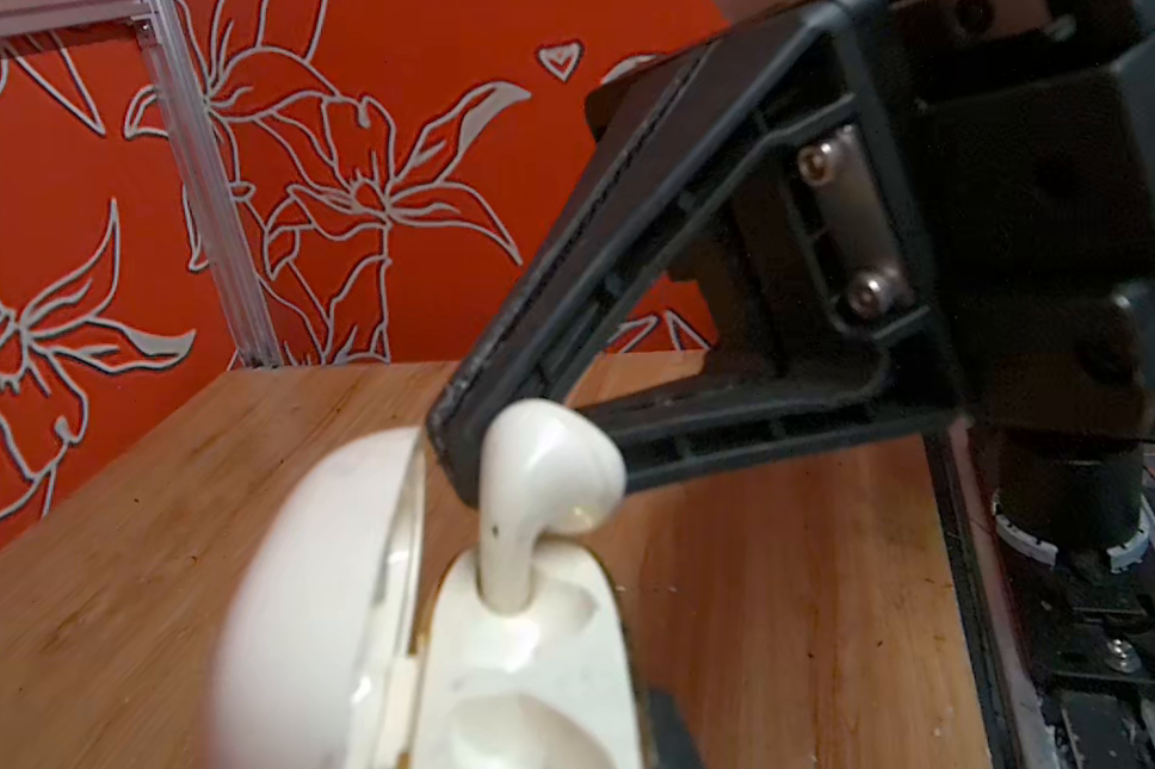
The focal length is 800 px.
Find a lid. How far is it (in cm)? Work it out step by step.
Pixel: (312, 649)
Edge pixels: (215, 654), (391, 679)
Size in pixels = sqrt((391 - 215)^2 + (679 - 654)^2) = 178 px
Real size: about 1.5 cm
Distance from the camera = focal length * real size / size in pixels = 800 * 1.5 / 178 = 6.7 cm
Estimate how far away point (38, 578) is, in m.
0.612
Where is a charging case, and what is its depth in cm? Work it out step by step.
Pixel: (487, 713)
Edge pixels: (205, 719), (641, 722)
Size in pixels = sqrt((641 - 205)^2 + (722 - 719)^2) = 436 px
Real size: about 3.7 cm
Distance from the camera = focal length * real size / size in pixels = 800 * 3.7 / 436 = 6.8 cm
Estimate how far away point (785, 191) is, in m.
0.133
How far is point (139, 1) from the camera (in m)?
0.856
